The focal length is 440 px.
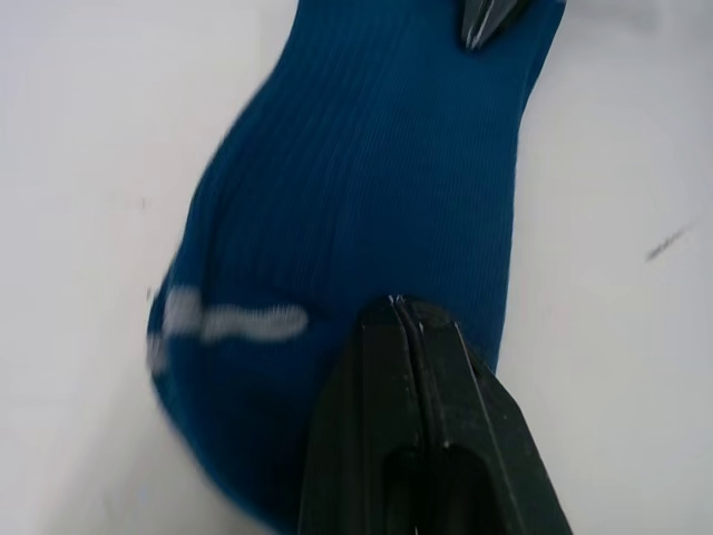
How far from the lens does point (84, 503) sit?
8.5cm

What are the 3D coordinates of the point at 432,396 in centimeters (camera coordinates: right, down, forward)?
(1.1, 1.8, 6.1)

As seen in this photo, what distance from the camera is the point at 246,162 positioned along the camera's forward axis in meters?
0.105

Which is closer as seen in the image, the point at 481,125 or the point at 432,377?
the point at 432,377

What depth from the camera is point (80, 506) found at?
0.279 feet

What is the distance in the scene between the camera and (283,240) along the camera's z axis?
0.099m

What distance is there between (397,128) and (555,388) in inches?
2.92

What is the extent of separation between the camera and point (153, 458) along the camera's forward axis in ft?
0.282

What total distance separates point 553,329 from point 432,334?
0.047 meters

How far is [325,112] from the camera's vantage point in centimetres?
11.3

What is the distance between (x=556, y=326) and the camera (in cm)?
10.3

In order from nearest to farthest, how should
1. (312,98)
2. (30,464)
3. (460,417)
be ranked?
1. (460,417)
2. (30,464)
3. (312,98)

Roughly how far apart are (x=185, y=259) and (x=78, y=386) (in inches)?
1.41

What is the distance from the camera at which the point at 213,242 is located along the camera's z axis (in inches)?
3.81

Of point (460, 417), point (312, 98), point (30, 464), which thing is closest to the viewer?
point (460, 417)

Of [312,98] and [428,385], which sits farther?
[312,98]

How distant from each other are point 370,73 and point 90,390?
104mm

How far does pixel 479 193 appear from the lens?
0.113 meters

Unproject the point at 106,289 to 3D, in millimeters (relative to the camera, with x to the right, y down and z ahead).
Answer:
(-58, 5, 104)

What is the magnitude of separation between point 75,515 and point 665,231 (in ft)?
0.518

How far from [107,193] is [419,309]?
0.095m

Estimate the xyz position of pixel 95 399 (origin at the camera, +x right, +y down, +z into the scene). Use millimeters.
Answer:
(-55, 28, 93)

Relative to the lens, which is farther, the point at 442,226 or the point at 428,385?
the point at 442,226
